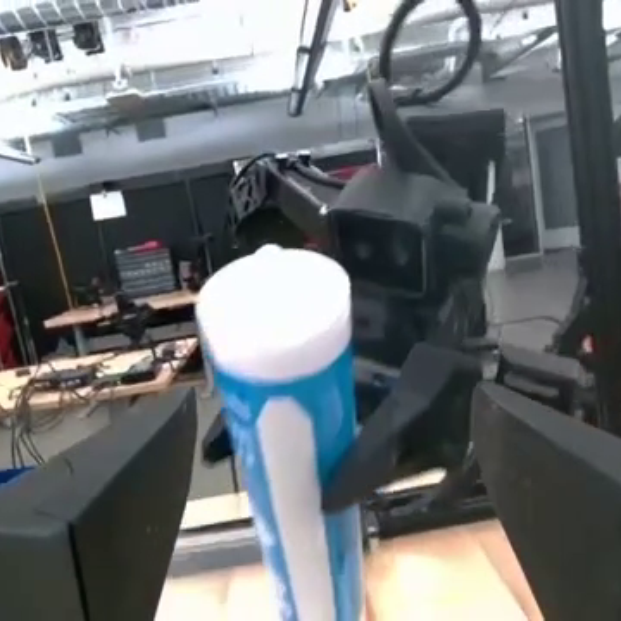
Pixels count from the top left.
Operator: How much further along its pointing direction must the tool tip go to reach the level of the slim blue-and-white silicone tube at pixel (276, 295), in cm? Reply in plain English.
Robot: Along the gripper's pointing direction, the slim blue-and-white silicone tube at pixel (276, 295) lies ahead of the fingertips by 6.4 centimeters.
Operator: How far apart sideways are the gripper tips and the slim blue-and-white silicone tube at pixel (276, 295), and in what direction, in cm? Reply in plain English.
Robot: Measured sideways from the fingers, the position of the slim blue-and-white silicone tube at pixel (276, 295) is 1.3 centimeters left.
